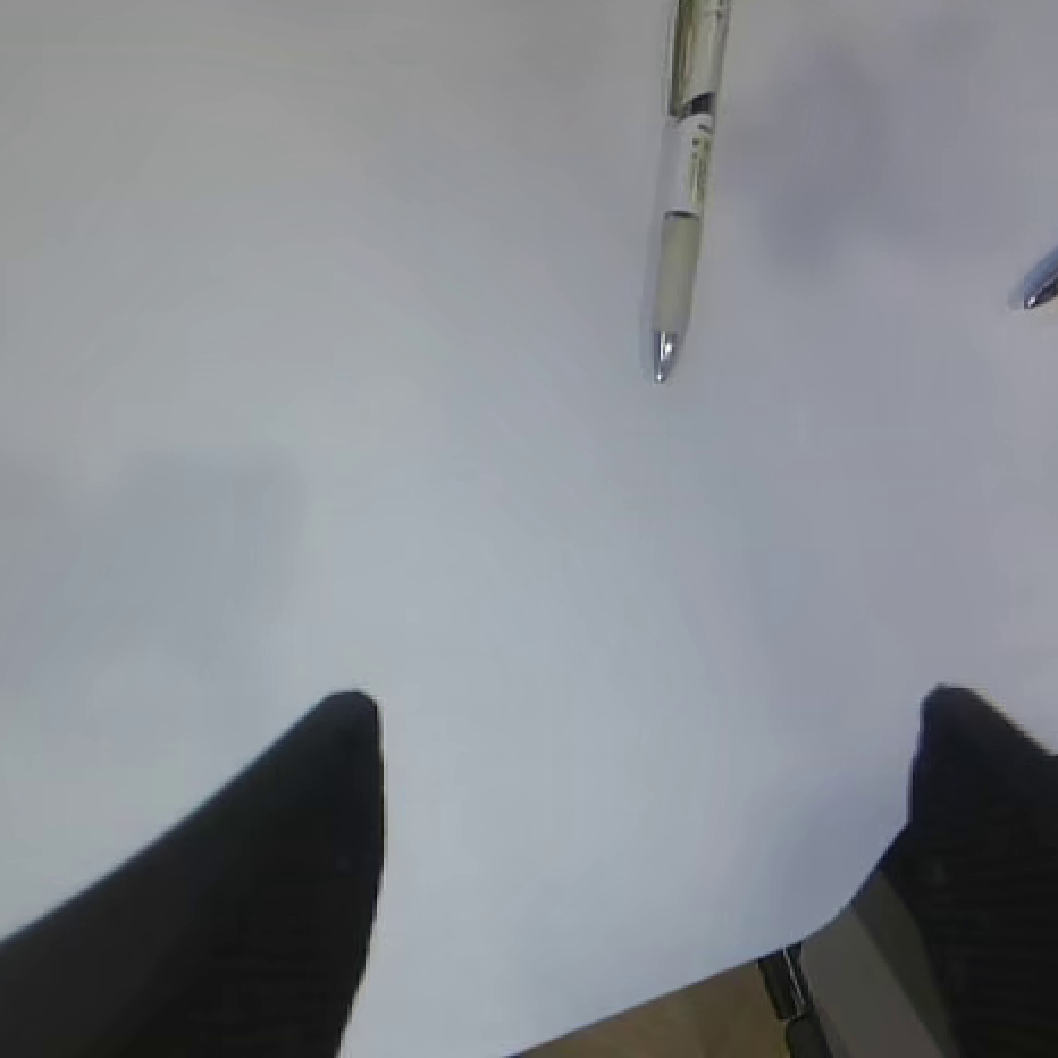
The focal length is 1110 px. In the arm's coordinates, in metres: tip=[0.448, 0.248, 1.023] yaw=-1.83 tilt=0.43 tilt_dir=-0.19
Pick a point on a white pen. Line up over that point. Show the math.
White pen: at (702, 14)
Spot straight below the gripper: (658, 620)
Gap right in the picture ≈ 0.012 m
Gap up in the picture ≈ 0.198 m
Picture right, in the arm's axes = (cos(yaw), sin(yaw)) = (cos(-1.83), sin(-1.83)) = (-0.256, -0.967)
Picture up, in the arm's axes = (-sin(yaw), cos(yaw)) = (0.967, -0.256)
Move = gap right * picture right + gap up * picture up = 0.012 * (-0.256, -0.967) + 0.198 * (0.967, -0.256) = (0.188, -0.062) m
Target = tip + move = (0.448, 0.248) + (0.188, -0.062) = (0.636, 0.186) m
Length of the move = sqrt(0.188^2 + (-0.062)^2) = 0.198 m
Lined up before the move (within 0.02 m)? 0.198 >= 0.02, so no
